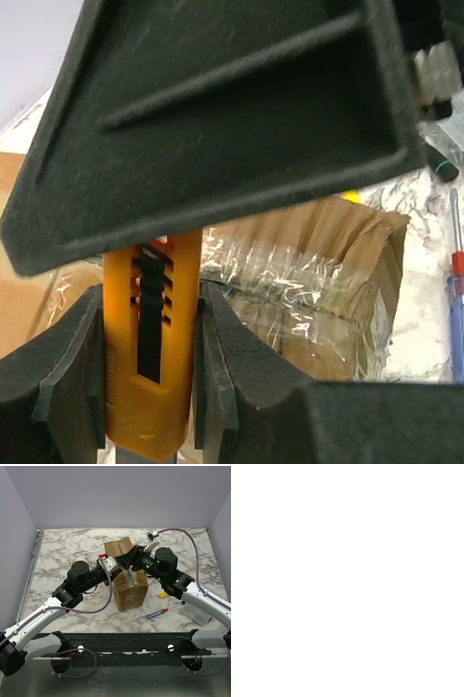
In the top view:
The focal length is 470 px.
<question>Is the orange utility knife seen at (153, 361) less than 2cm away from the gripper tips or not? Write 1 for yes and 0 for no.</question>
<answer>0</answer>
